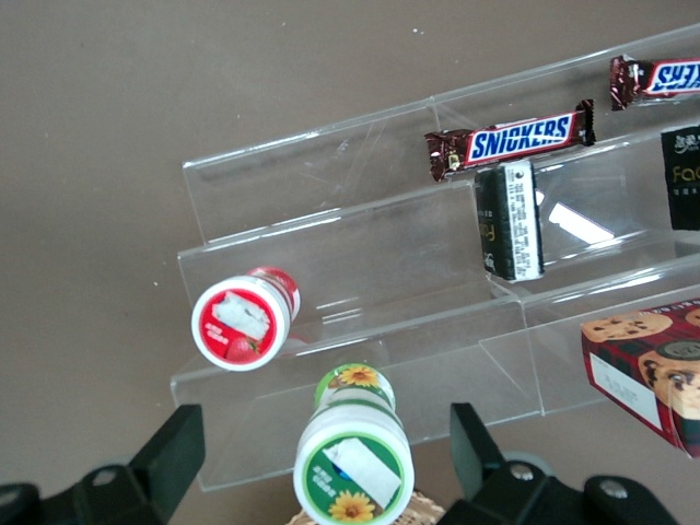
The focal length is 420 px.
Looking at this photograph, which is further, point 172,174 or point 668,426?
point 172,174

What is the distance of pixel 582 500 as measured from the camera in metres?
0.093

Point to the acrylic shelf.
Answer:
[438, 317]

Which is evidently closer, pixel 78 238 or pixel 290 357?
pixel 290 357

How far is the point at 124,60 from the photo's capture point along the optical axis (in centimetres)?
39.5

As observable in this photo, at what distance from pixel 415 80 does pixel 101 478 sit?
390 mm

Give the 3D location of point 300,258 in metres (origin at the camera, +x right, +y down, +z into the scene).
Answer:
(-0.053, -0.004, 0.411)

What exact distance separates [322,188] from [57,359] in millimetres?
319

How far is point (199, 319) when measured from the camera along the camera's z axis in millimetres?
243

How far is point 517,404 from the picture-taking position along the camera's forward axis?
0.273m

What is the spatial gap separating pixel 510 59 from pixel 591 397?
30.3 centimetres

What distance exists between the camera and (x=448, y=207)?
15.86 inches

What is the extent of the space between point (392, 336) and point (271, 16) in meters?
0.319

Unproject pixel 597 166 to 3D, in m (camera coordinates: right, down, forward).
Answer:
(0.224, -0.089, 0.386)

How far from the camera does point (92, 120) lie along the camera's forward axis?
40.1 centimetres

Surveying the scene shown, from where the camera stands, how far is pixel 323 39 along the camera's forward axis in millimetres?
392

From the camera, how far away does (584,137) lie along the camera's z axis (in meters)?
0.351
